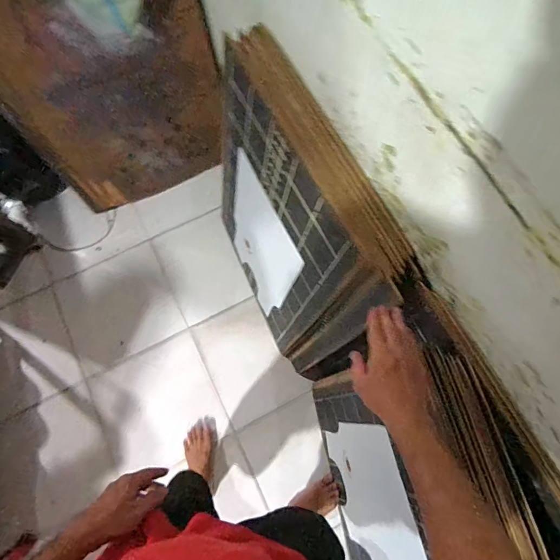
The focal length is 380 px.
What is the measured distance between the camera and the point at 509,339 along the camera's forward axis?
524 mm

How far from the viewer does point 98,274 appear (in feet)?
4.899

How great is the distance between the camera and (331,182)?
697mm

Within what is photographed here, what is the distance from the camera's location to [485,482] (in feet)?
1.787

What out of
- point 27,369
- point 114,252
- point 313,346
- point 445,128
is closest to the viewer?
point 445,128

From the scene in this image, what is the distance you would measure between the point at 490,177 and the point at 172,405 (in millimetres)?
1249

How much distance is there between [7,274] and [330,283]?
1401 mm

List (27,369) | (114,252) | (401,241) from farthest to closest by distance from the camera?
(114,252) → (27,369) → (401,241)

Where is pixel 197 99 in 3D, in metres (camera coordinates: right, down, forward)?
(-0.296, -0.647, 1.374)

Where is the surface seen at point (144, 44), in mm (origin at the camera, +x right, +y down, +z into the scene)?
(-402, -696, 1135)

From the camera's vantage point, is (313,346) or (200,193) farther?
(200,193)

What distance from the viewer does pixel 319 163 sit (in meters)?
0.711

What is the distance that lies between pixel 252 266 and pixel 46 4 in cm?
90.4

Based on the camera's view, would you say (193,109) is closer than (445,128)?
No

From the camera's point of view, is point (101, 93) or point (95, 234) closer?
point (101, 93)

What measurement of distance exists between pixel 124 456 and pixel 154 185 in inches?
39.61

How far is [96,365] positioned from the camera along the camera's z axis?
4.579 ft

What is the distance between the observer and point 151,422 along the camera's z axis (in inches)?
52.83

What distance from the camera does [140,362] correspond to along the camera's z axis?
4.582ft

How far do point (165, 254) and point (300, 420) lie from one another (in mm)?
805

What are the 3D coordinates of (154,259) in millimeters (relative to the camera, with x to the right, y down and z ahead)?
(-495, -80, 1515)

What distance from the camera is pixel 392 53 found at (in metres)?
0.478

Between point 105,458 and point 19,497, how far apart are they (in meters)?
0.263
